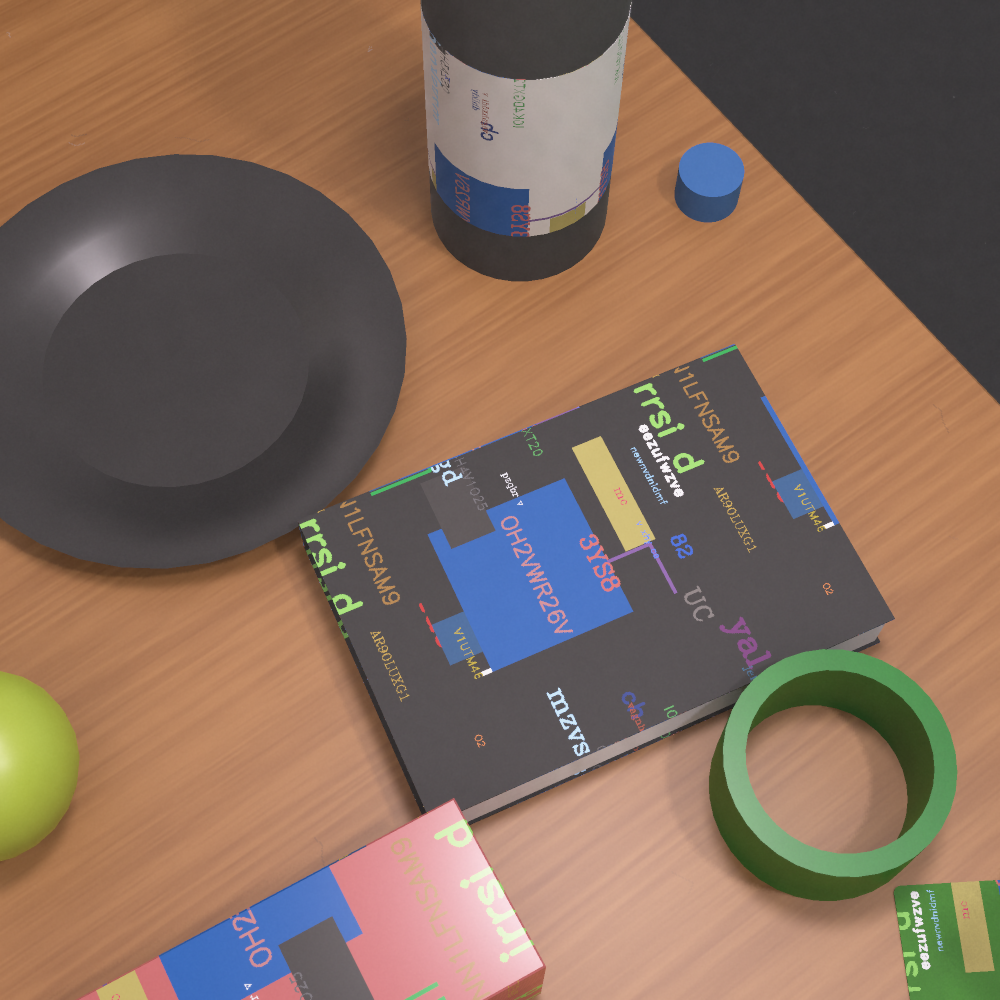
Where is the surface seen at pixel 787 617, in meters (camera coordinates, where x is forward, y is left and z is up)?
(0.730, -0.123, -0.050)

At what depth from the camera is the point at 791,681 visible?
2.308 ft

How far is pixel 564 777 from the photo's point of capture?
72.9 cm

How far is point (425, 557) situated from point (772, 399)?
190 mm

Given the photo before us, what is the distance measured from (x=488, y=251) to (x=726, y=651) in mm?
228

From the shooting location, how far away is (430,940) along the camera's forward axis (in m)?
0.636

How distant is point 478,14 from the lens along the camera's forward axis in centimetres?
66.3

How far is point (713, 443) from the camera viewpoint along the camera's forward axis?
2.506ft

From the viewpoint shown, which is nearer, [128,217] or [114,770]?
[114,770]

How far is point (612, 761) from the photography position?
73.4 cm

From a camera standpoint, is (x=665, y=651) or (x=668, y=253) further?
(x=668, y=253)

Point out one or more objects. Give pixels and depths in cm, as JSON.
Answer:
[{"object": "book", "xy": [588, 584], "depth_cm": 73.5}]

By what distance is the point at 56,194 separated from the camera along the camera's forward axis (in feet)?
2.718

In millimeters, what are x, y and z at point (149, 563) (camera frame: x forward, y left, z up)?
(749, 154, -28)

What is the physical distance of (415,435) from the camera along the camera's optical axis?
79.9 centimetres

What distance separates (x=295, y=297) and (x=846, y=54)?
1.373 metres

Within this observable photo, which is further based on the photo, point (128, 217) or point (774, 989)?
point (128, 217)

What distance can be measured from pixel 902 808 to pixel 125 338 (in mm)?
417
